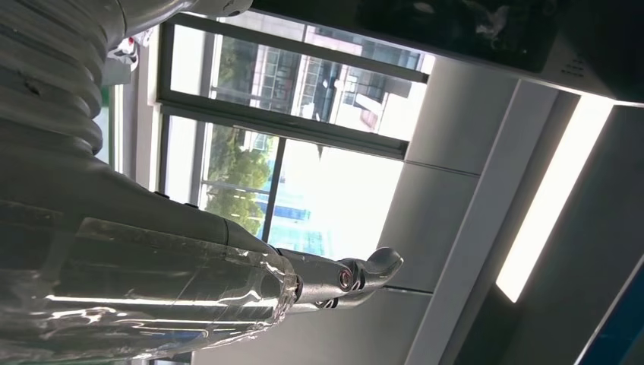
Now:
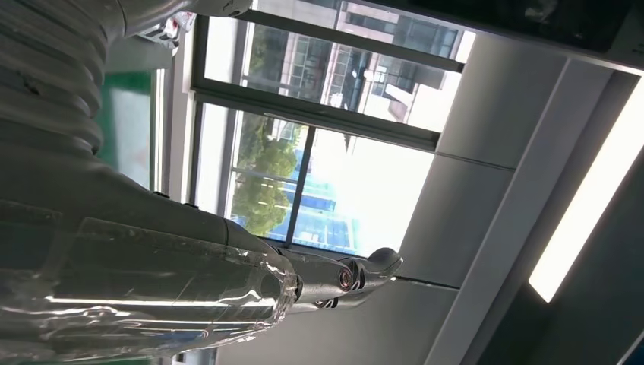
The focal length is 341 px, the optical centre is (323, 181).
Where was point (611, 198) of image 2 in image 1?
[566, 200]
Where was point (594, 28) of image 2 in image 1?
[530, 51]
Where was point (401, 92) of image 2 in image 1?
[371, 101]
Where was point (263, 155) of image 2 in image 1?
[236, 166]
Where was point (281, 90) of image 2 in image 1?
[252, 101]
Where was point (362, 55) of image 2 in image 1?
[333, 65]
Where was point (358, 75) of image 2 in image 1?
[329, 85]
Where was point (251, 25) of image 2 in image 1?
[219, 37]
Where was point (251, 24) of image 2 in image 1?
[219, 36]
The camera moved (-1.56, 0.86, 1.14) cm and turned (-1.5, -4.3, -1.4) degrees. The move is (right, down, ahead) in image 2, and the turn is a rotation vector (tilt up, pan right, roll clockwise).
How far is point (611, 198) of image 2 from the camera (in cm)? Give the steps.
Same point in image 1: (566, 200)
Lens distortion: small
Corrected for the turn = (566, 200) rotated by (1.5, 4.3, 1.4) degrees = (606, 199)
Disparity in x = 606 - 611 = -5 px, too small to triangulate
Estimated depth ≈ 161.3 cm
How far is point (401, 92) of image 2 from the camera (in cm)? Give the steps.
Same point in image 1: (371, 101)
Lens distortion: small
Corrected for the turn = (371, 101) rotated by (1.5, 4.3, 1.4) degrees = (400, 92)
Disparity in x = 400 - 401 = -1 px, too small to triangulate
Estimated depth ≈ 274.7 cm
